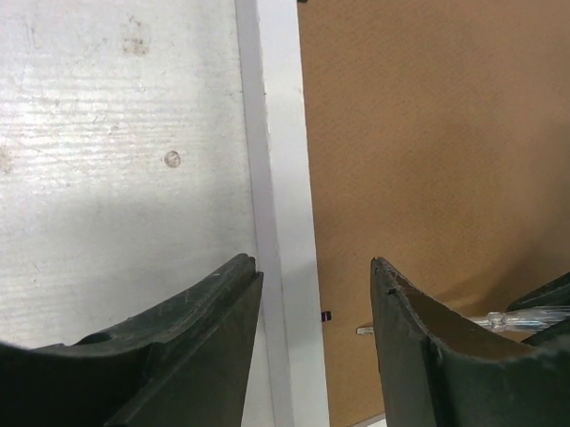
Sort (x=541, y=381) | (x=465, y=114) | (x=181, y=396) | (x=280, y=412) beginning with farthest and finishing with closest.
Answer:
1. (x=465, y=114)
2. (x=280, y=412)
3. (x=181, y=396)
4. (x=541, y=381)

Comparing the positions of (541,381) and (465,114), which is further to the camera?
(465,114)

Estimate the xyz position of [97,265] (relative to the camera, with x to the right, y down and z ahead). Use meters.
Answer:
(-0.073, 0.020, 0.166)

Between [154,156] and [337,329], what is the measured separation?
111 millimetres

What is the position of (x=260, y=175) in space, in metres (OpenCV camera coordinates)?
(-0.010, -0.016, 0.177)

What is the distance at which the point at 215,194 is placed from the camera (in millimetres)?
182

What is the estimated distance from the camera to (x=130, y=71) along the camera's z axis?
0.548 ft

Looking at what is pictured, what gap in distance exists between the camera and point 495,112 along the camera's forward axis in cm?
22.4

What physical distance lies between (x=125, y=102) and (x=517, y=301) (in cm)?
20.8

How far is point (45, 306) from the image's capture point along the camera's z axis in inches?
6.30

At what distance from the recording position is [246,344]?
128 millimetres

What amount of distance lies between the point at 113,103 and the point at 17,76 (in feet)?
0.102

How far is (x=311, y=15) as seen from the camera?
0.175m

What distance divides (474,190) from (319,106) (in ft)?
0.351

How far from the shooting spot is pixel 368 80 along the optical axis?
188mm

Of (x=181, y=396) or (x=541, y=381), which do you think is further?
(x=181, y=396)

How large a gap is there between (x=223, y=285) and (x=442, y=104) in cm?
15.8

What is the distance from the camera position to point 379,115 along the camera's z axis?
0.627 feet

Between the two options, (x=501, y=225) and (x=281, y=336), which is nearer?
(x=281, y=336)

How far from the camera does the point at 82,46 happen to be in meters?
0.160

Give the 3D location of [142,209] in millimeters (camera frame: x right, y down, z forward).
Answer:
(-58, -2, 171)

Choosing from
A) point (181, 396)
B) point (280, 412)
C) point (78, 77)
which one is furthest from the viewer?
point (280, 412)

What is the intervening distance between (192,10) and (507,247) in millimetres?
212
